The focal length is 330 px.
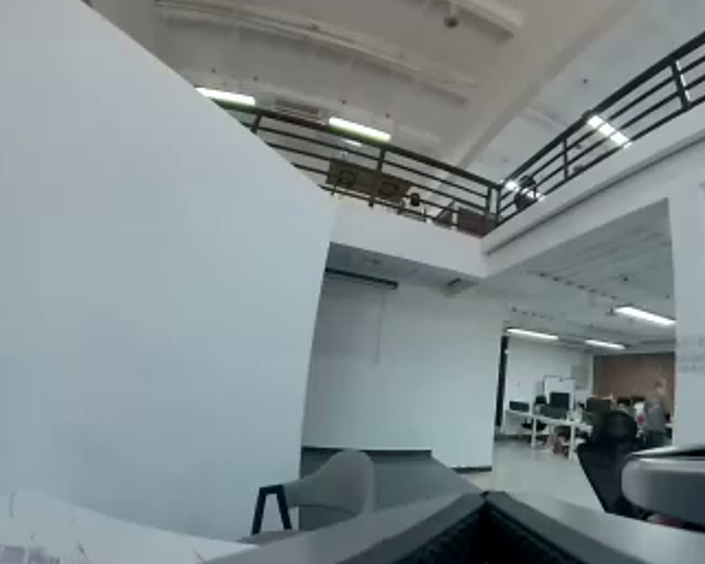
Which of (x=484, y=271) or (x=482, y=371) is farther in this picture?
(x=482, y=371)

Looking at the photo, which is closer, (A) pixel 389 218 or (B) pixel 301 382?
(B) pixel 301 382

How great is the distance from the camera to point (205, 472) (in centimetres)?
141.1

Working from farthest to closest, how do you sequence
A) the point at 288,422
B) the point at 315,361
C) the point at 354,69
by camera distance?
the point at 354,69, the point at 315,361, the point at 288,422

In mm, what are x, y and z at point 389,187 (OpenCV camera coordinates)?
(388, -1079, 3794)

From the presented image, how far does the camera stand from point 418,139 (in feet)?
19.05

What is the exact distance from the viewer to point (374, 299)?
13.688ft

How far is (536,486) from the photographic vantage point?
9.550 feet

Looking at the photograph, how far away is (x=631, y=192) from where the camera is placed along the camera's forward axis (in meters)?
1.57

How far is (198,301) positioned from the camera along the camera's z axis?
1552mm

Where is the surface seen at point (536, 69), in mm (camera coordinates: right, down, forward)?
(1960, -2650, 3237)

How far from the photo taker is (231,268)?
1616 millimetres

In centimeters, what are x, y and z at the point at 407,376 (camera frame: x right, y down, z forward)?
(63.8, 116.6, 397.5)

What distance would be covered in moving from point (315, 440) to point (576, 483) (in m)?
3.19

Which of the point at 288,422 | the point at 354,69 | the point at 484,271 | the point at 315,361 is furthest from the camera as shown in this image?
the point at 354,69

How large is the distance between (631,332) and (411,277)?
11.820 ft

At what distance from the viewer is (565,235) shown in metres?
2.18

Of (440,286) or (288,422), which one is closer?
(288,422)

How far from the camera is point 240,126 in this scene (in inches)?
70.44

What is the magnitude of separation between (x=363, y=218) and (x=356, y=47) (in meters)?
3.02

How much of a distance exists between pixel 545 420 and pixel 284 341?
168.51 inches

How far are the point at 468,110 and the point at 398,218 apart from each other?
3.00 meters

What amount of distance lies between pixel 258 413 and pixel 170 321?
564 millimetres
